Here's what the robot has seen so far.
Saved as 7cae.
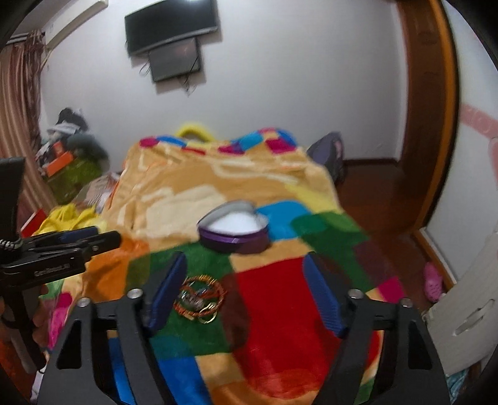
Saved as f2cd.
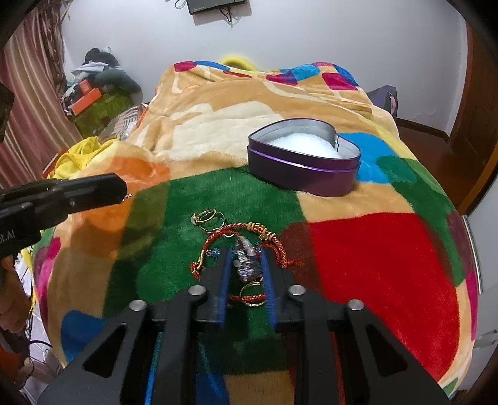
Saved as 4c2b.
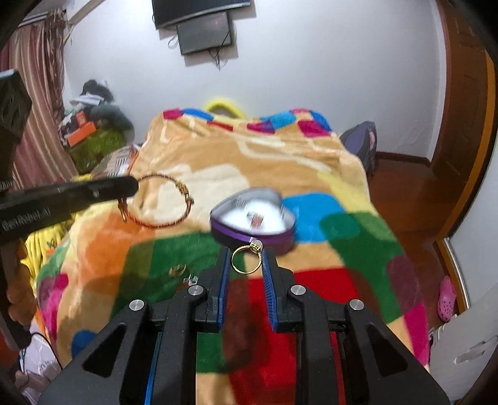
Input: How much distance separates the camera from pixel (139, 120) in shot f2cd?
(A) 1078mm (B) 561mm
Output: B
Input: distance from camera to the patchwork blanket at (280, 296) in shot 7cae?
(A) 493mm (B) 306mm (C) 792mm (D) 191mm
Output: D
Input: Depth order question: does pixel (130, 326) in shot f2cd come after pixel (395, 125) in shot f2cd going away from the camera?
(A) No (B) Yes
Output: A
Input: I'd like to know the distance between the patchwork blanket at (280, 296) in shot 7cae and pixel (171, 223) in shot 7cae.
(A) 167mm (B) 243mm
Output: B
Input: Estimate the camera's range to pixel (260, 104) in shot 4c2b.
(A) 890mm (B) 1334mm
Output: B
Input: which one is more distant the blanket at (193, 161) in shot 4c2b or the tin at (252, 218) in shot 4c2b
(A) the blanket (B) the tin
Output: A
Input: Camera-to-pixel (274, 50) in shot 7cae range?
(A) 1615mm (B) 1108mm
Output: B
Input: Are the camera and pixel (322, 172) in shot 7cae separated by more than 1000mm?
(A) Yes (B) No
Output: B
